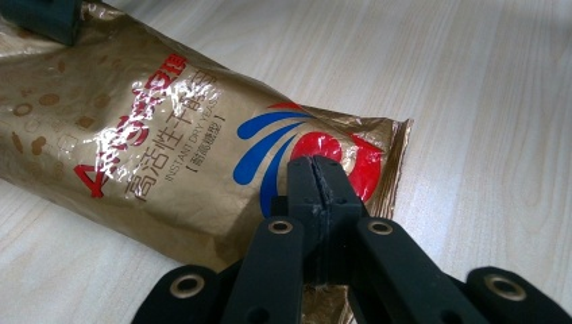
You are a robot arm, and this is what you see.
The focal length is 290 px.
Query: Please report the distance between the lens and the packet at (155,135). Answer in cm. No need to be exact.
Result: about 11 centimetres
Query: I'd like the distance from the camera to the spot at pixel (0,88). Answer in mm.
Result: about 111 millimetres
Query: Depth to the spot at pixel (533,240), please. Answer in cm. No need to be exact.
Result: about 14 centimetres
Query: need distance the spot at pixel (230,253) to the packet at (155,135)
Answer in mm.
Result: about 52 millimetres
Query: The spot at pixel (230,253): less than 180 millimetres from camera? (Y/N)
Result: Y
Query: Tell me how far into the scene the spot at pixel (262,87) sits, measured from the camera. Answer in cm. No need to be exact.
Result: about 13 centimetres
